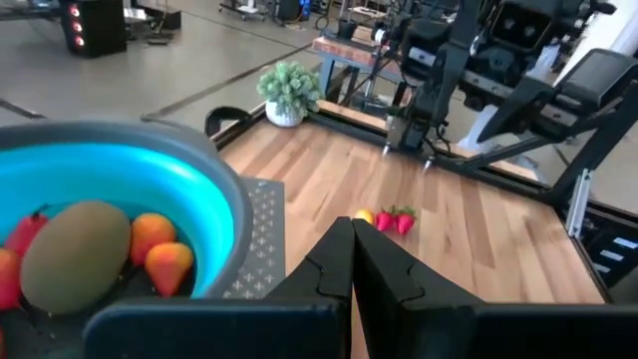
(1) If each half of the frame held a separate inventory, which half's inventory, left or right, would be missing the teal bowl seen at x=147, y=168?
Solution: right
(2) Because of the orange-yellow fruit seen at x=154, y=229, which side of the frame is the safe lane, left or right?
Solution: right
